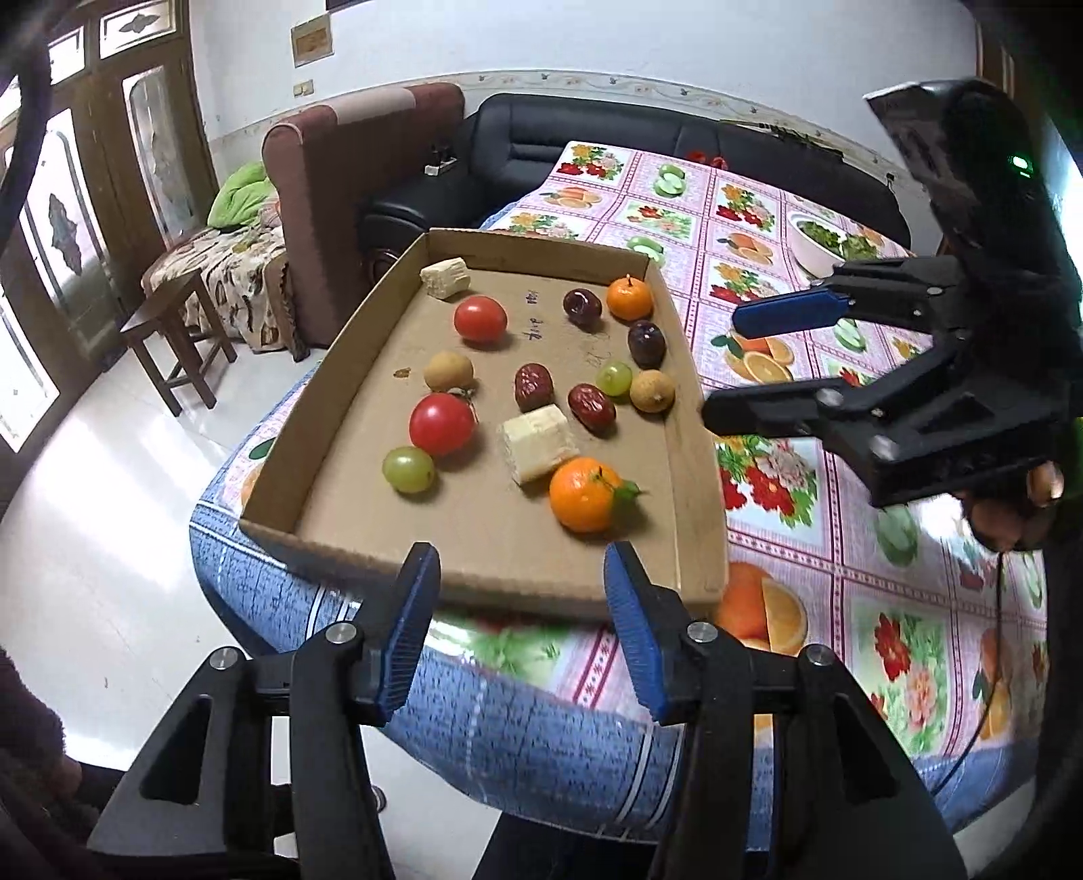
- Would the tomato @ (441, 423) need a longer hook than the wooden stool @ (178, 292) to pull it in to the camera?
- No
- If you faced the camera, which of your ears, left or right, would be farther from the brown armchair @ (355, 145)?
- Left
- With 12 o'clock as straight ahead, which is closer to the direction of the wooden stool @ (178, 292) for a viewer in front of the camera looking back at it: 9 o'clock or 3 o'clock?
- 3 o'clock
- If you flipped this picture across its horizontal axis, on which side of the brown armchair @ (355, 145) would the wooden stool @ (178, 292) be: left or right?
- Left
